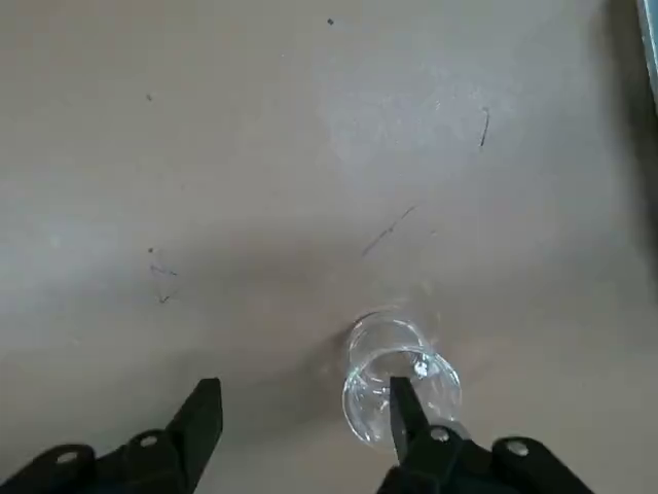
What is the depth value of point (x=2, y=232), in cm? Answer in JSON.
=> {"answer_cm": 22.0}
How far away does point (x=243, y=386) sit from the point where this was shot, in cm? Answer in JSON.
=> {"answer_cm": 23.0}
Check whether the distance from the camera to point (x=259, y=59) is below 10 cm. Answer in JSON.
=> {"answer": false}
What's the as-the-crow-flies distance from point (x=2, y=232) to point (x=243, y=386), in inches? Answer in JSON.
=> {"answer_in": 6.3}
